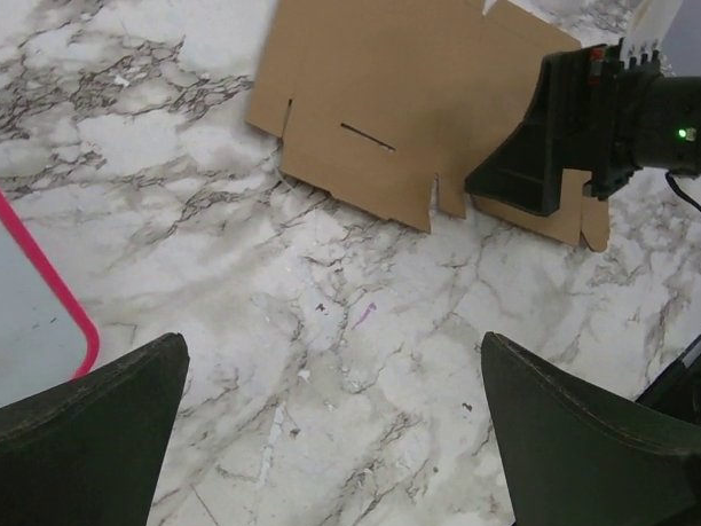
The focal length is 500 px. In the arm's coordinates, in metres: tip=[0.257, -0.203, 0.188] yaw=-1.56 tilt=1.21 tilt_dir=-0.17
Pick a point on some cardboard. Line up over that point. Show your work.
Cardboard: at (381, 80)
Where the gripper would land: (218, 388)
Offset right in the picture ~ 0.112 m
Offset up in the picture ~ 0.252 m
Picture right, in the arm's axes = (cos(yaw), sin(yaw)) = (cos(-1.56), sin(-1.56)) = (0.011, -1.000)
Picture up, in the arm's axes = (-sin(yaw), cos(yaw)) = (1.000, 0.011)
Move = offset right * picture right + offset up * picture up = 0.112 * (0.011, -1.000) + 0.252 * (1.000, 0.011) = (0.253, -0.109) m
Goal = tip + move = (0.257, -0.203) + (0.253, -0.109) = (0.510, -0.312) m
Distance to move = sqrt(0.253**2 + (-0.109)**2) = 0.275 m
Lined up before the move (within 0.02 m)? 0.275 >= 0.02, so no
